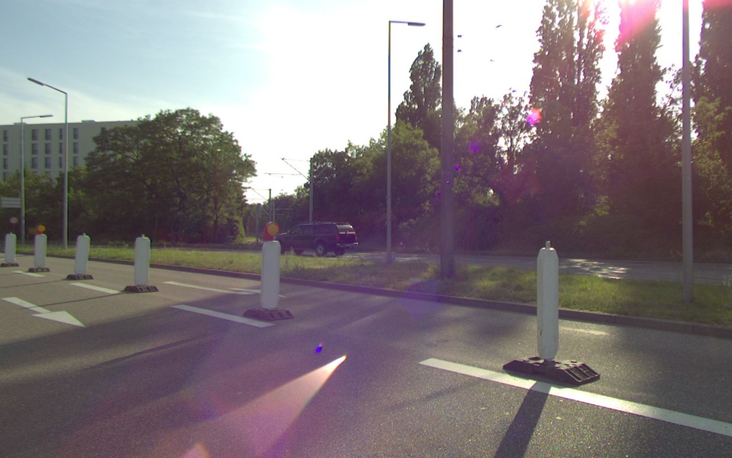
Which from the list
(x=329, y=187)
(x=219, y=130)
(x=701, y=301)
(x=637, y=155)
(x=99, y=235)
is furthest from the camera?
(x=99, y=235)

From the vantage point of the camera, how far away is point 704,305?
7.25 metres

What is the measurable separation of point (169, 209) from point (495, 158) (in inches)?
1636

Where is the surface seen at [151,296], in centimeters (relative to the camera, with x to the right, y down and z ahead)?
(-440, 136, 1135)

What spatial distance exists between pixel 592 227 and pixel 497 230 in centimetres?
545

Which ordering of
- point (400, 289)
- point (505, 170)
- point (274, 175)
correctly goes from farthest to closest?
point (274, 175) → point (505, 170) → point (400, 289)

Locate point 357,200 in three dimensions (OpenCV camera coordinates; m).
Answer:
(-0.72, -2.77, 52.05)

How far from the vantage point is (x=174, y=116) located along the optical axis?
171 feet

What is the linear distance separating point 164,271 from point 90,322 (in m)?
9.67

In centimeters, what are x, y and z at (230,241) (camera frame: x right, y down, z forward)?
(-1290, 112, 5187)

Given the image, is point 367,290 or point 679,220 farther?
point 679,220

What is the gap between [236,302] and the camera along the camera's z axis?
10.2 m

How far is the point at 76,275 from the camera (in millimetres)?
16974

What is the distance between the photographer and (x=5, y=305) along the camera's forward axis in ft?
35.3

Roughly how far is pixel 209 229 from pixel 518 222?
31.1 m

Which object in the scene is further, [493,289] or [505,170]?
[505,170]

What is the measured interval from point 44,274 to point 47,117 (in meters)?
23.4

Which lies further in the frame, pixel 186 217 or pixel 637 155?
pixel 186 217

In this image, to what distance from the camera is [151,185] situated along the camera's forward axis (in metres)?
50.8

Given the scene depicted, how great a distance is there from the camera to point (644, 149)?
26059 millimetres

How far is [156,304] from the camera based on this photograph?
10.3 meters

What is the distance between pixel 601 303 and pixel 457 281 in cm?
411

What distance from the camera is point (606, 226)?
27332 millimetres
